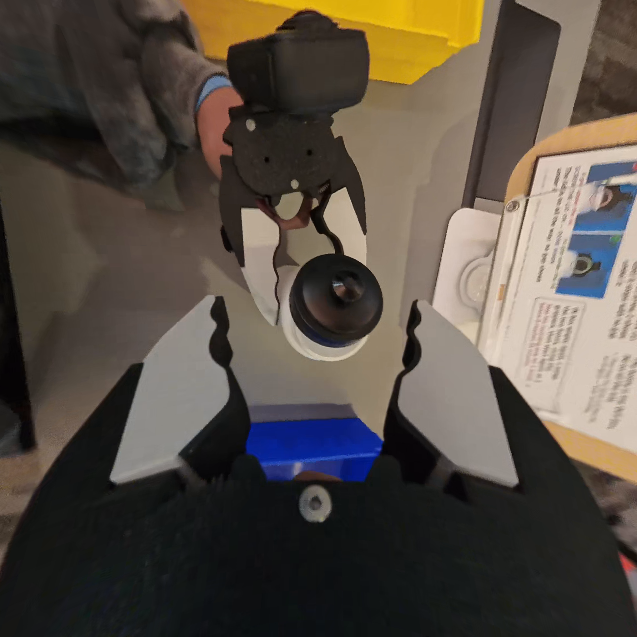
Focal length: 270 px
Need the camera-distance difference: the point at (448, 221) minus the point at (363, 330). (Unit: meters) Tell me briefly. 0.249 m.
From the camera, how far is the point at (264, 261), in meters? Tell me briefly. 0.200 m, roughly.
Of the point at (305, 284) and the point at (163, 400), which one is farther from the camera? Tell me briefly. Looks like the point at (305, 284).
